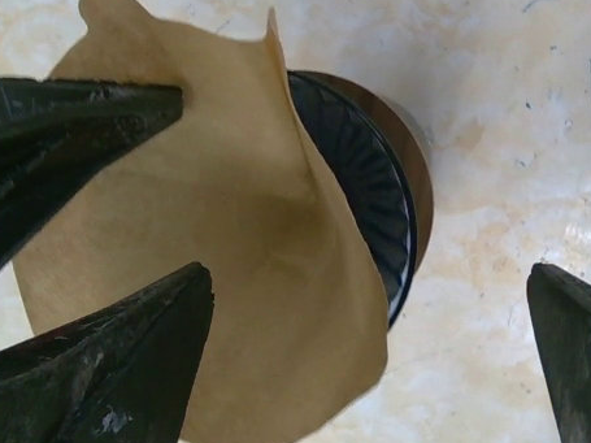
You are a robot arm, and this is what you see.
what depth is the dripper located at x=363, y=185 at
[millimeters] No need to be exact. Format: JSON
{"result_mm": 155}
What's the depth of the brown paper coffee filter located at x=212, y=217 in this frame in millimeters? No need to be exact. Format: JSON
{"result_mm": 177}
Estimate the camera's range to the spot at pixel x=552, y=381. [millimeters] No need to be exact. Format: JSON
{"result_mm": 124}
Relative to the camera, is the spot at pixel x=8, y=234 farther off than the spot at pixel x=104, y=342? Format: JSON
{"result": true}
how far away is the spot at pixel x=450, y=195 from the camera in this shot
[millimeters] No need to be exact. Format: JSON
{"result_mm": 332}
